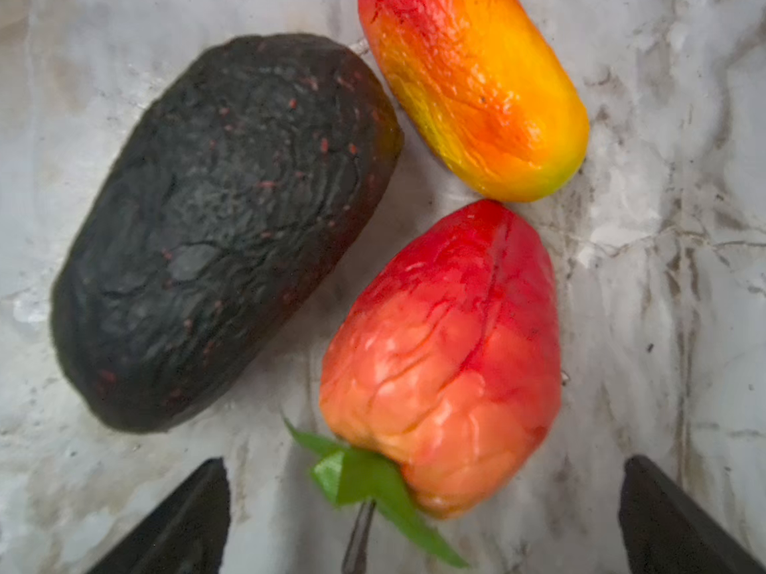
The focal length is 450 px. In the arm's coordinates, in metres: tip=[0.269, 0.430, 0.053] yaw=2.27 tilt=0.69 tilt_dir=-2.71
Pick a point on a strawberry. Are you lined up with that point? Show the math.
Strawberry: pixel (441, 357)
Where the gripper would land if it went straight down: (421, 479)
Offset right in the image: about 0.002 m
Offset up in the image: about 0.024 m
Image right, in the arm's axes = (cos(yaw), sin(yaw)) = (cos(2.27), sin(2.27)) = (-0.644, 0.765)
Image up, in the arm's axes = (-sin(yaw), cos(yaw)) = (-0.765, -0.644)
Move = offset right * image right + offset up * image up = 0.002 * (-0.644, 0.765) + 0.024 * (-0.765, -0.644) = (-0.020, -0.014) m
Goal = tip + move = (0.269, 0.430) + (-0.020, -0.014) = (0.249, 0.416) m
Distance to move = sqrt((-0.020)^2 + (-0.014)^2) = 0.024 m
Lined up (within 0.02 m)? 0.024 >= 0.02, so no
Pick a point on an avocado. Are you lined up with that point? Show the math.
Avocado: pixel (220, 232)
Where the gripper would land if it went straight down: (421, 479)
Offset right in the image: about -0.039 m
Offset up in the image: about 0.046 m
Image right, in the arm's axes = (cos(yaw), sin(yaw)) = (cos(2.27), sin(2.27)) = (-0.644, 0.765)
Image up, in the arm's axes = (-sin(yaw), cos(yaw)) = (-0.765, -0.644)
Move = offset right * image right + offset up * image up = -0.039 * (-0.644, 0.765) + 0.046 * (-0.765, -0.644) = (-0.010, -0.059) m
Goal = tip + move = (0.269, 0.430) + (-0.010, -0.059) = (0.259, 0.371) m
Distance to move = sqrt((-0.010)^2 + (-0.059)^2) = 0.060 m
Lined up (within 0.02 m)? 0.060 >= 0.02, so no
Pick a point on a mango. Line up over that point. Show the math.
Mango: pixel (468, 53)
Where the gripper would land if it went straight down: (421, 479)
Offset right in the image: about 0.012 m
Offset up in the image: about 0.092 m
Image right, in the arm's axes = (cos(yaw), sin(yaw)) = (cos(2.27), sin(2.27)) = (-0.644, 0.765)
Image up, in the arm's axes = (-sin(yaw), cos(yaw)) = (-0.765, -0.644)
Move = offset right * image right + offset up * image up = 0.012 * (-0.644, 0.765) + 0.092 * (-0.765, -0.644) = (-0.078, -0.050) m
Goal = tip + move = (0.269, 0.430) + (-0.078, -0.050) = (0.191, 0.380) m
Distance to move = sqrt((-0.078)^2 + (-0.050)^2) = 0.093 m
Already lined up (within 0.02 m)? 0.093 >= 0.02, so no
